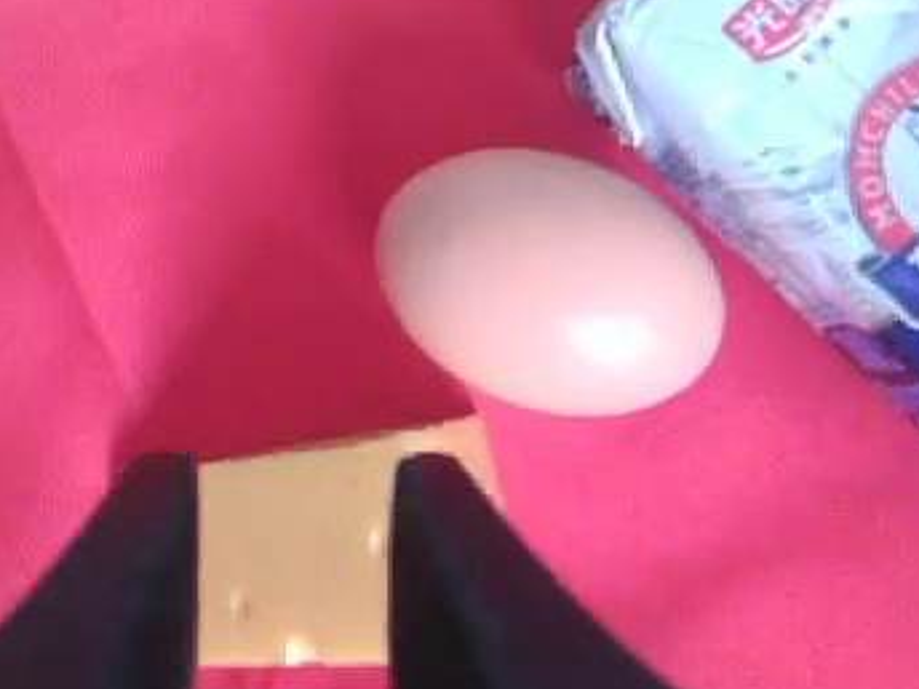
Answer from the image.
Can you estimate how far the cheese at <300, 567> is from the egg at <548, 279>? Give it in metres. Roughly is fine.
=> Approx. 0.06m
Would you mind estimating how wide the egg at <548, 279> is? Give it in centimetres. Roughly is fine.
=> Approx. 6cm
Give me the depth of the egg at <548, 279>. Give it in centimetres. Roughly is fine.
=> Approx. 21cm
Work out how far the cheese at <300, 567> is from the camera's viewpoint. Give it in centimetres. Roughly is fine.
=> Approx. 21cm
